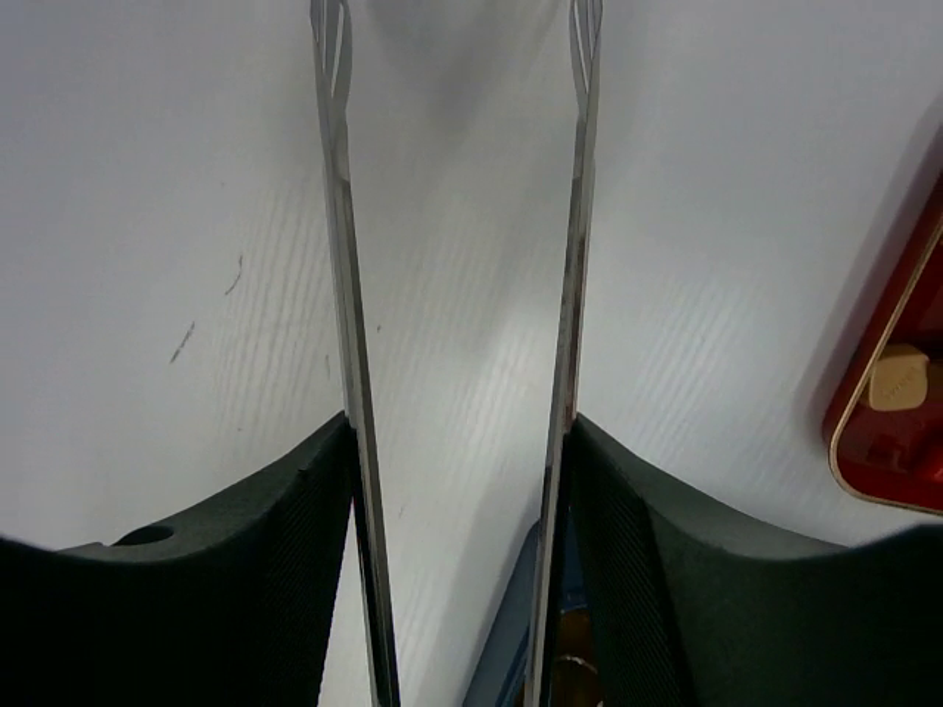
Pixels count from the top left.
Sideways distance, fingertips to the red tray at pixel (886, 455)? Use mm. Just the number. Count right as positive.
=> 192
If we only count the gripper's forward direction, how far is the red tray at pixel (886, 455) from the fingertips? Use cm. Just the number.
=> 4.9
